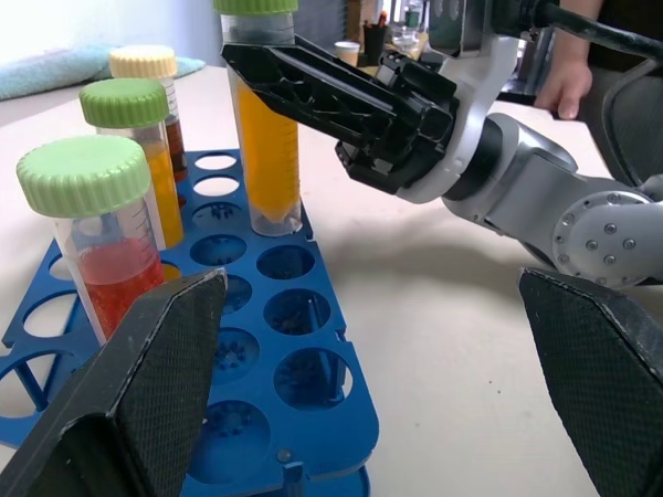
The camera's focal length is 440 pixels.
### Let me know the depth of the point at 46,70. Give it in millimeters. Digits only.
572

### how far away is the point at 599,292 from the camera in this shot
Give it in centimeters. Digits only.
7.7

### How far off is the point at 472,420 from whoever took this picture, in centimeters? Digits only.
19.1

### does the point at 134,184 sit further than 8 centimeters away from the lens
yes

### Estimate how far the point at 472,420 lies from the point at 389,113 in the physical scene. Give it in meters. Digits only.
0.139

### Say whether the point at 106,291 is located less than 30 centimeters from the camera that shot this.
yes

